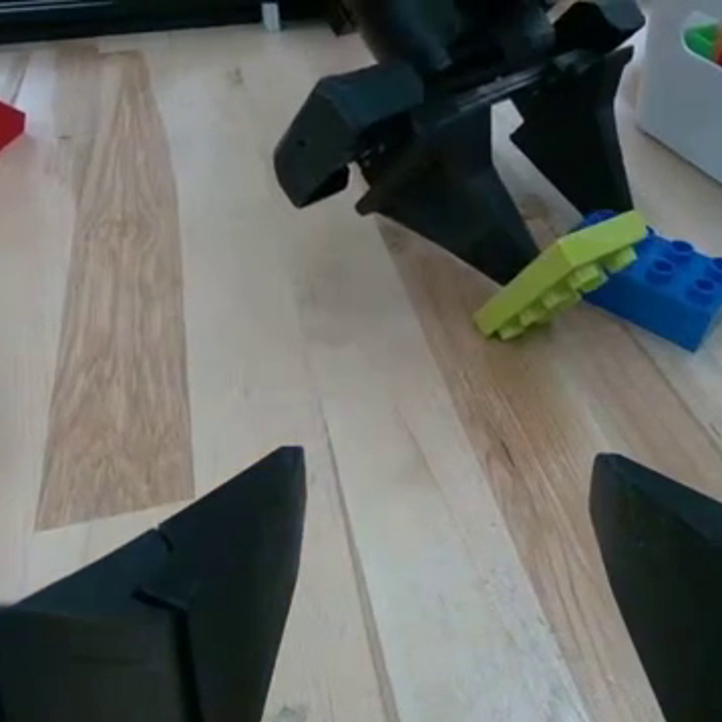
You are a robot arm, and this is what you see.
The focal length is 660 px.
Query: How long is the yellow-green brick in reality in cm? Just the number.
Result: 6.8
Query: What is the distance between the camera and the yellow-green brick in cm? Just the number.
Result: 22.0
